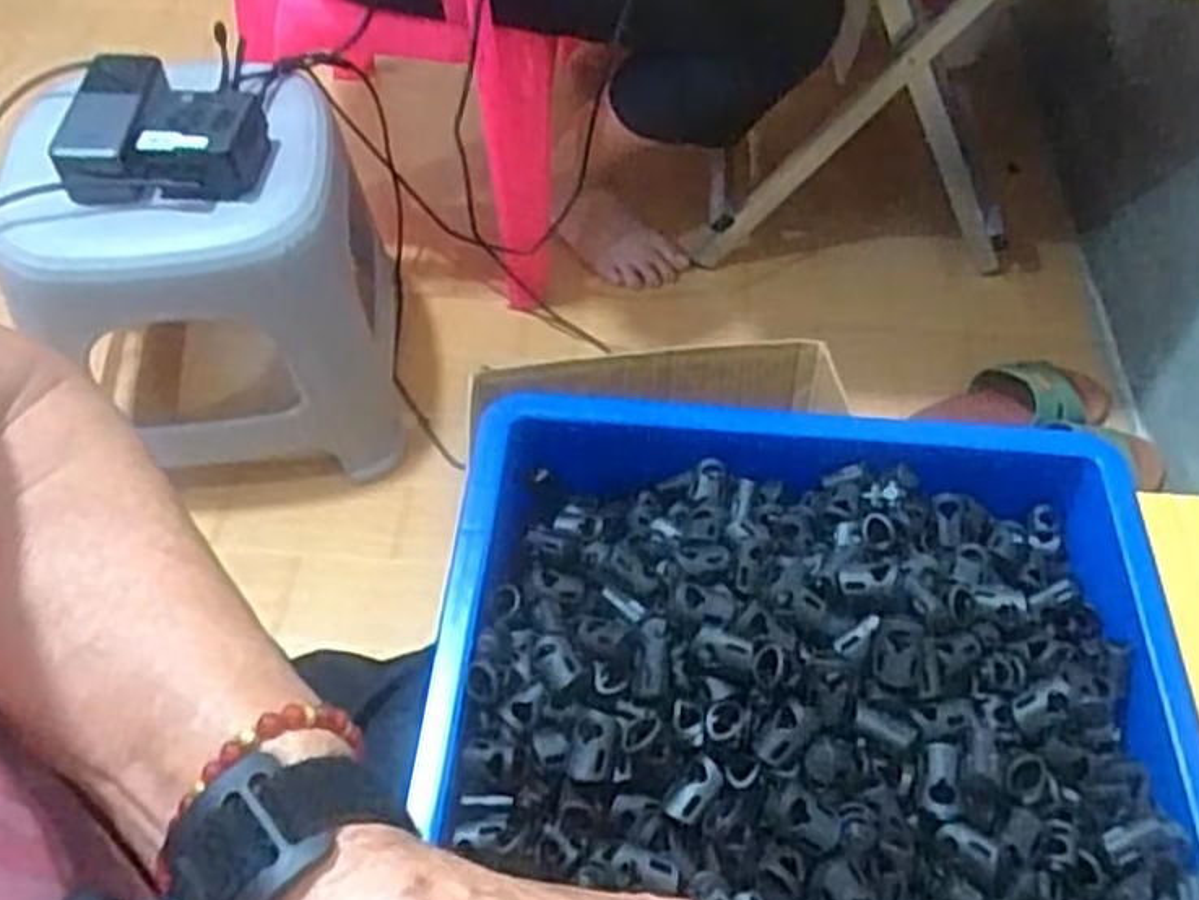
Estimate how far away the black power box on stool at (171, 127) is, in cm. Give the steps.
Opposite edges: (49, 145), (272, 145)
True size across the view ≈ 18.0 cm
Size in pixels = 272 − 49 = 223 px
Focal length ≈ 1040 px
Distance from the camera = focal length × true size / size in pixels = 1040 × 18.0 / 223 = 83.9 cm
